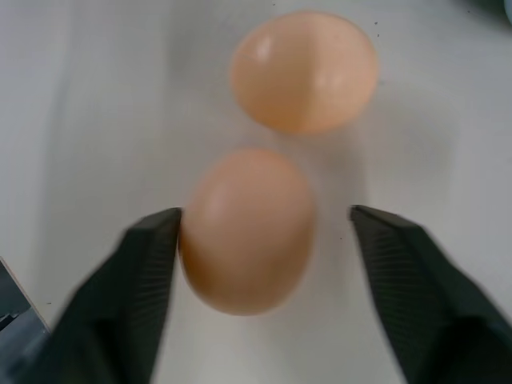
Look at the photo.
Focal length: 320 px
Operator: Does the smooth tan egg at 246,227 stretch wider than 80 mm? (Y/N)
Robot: N
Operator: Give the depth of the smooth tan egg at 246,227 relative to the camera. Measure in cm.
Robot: ~8.1 cm
